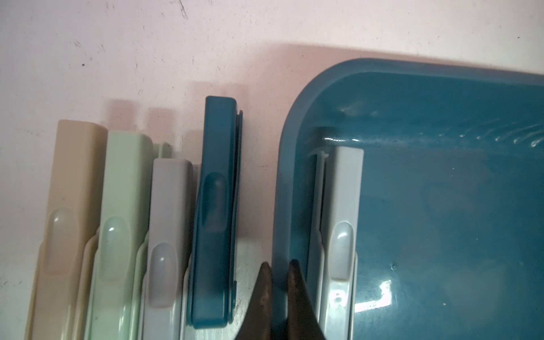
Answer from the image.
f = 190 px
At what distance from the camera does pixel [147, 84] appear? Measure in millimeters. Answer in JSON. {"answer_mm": 151}
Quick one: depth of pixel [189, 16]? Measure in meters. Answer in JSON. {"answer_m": 0.162}
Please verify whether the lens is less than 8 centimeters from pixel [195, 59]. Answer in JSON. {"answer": false}
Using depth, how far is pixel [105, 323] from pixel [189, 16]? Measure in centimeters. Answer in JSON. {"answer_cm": 21.1}
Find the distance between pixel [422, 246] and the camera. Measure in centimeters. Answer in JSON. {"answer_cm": 16.0}
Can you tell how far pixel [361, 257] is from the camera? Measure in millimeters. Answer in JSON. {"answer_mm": 154}
